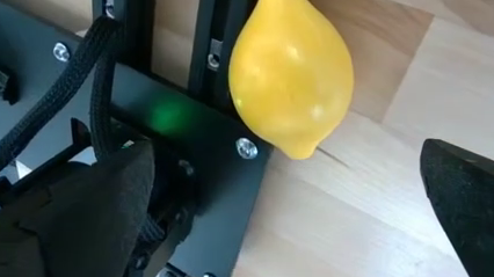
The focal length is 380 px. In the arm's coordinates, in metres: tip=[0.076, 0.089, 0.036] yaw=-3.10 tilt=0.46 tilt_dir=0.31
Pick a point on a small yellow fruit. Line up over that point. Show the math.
Small yellow fruit: at (290, 60)
Spot straight below the gripper: (303, 118)
Error right in the picture ~ -0.006 m
Error up in the picture ~ 0.019 m
Picture right, in the arm's axes = (cos(yaw), sin(yaw)) = (cos(-3.10), sin(-3.10)) = (-0.999, -0.042)
Picture up, in the arm's axes = (-sin(yaw), cos(yaw)) = (0.042, -0.999)
Move = error right * picture right + error up * picture up = -0.006 * (-0.999, -0.042) + 0.019 * (0.042, -0.999) = (0.007, -0.019) m
Goal = tip + move = (0.076, 0.089) + (0.007, -0.019) = (0.083, 0.070) m
Length of the move = sqrt(0.007**2 + (-0.019)**2) = 0.02025 m
Lined up before the move (within 0.02 m)? 0.02025 >= 0.02, so no
